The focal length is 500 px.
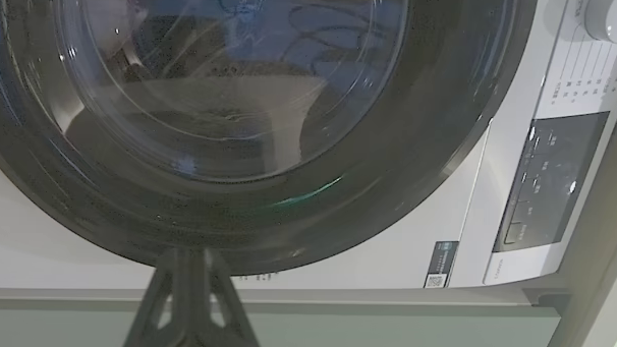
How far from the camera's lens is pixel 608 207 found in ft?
1.927

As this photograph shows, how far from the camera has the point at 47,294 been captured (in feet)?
1.908

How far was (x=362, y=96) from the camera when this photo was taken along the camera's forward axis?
479mm

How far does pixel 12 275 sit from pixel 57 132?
0.228 meters

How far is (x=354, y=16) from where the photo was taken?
0.452 meters

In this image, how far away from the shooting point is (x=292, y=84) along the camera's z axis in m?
0.474

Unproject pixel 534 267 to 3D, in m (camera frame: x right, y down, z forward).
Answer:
(0.253, 0.108, 0.624)

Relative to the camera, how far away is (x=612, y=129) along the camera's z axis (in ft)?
1.808

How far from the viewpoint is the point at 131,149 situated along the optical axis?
47.2 centimetres

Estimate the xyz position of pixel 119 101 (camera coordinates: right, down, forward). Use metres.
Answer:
(-0.182, -0.071, 0.464)

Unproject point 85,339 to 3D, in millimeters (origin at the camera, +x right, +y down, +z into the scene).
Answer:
(-287, 217, 598)

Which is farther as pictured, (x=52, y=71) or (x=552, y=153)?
(x=552, y=153)

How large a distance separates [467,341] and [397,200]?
26.8 cm

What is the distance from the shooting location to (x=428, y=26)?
45.6 centimetres

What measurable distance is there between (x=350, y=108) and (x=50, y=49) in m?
0.278

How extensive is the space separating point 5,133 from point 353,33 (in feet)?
1.064

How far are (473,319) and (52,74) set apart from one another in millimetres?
546

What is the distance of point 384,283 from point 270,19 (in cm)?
31.7

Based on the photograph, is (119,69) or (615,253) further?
(615,253)

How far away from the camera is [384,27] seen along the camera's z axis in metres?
0.456
